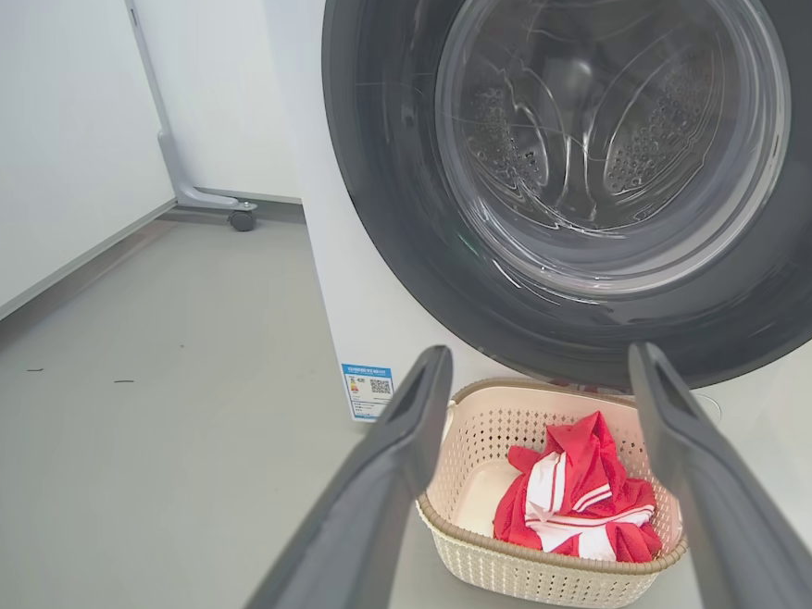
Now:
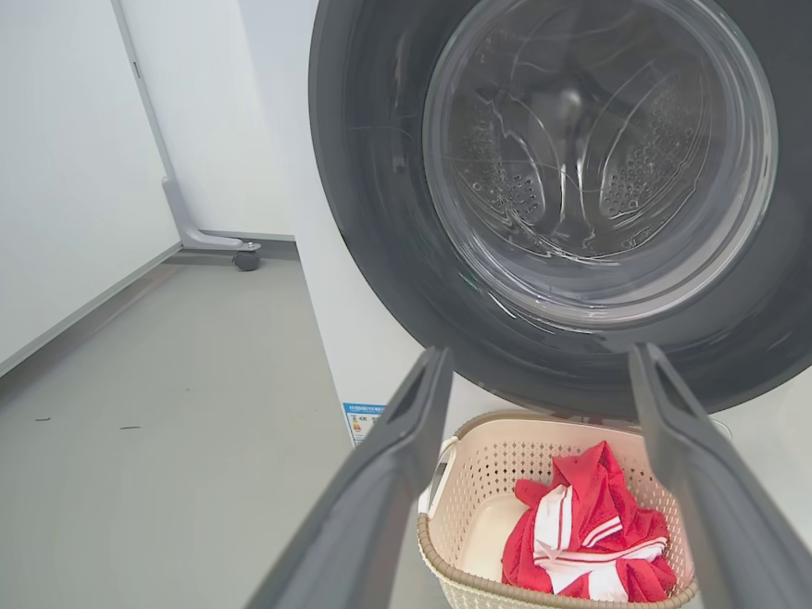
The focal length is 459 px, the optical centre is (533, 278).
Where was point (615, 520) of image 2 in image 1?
[605, 487]
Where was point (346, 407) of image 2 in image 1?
[345, 368]
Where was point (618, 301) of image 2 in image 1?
[622, 273]
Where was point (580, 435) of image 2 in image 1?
[575, 405]
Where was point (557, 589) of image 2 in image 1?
[548, 548]
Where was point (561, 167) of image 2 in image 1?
[567, 139]
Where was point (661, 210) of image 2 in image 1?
[669, 185]
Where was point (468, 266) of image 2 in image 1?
[475, 231]
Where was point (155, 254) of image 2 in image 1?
[148, 210]
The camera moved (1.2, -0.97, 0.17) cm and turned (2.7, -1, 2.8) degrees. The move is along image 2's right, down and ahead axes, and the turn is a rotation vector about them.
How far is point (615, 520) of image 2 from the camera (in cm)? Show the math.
In image 1: (605, 487)
Lens distortion: small
Corrected for the turn = (605, 487) rotated by (-2.7, 1, -2.8) degrees = (626, 510)
Disparity in x = 626 - 615 = 11 px
Pixels from centre = 626 - 533 = 93 px
Depth = (focal length × move right - pixels from centre × move ahead) / disparity = (459 × 1.2 - 93 × 0.17) / 11 = (550.8 - 15.81) / 11 = 534.99 / 11 = 48.6 cm
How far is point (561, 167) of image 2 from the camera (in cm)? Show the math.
In image 1: (567, 139)
Lens distortion: small
Corrected for the turn = (567, 139) rotated by (-2.7, 1, -2.8) degrees = (568, 160)
Disparity in x = 568 - 561 = 7 px, too small to triangulate
Estimated depth ≈ 44.8 cm
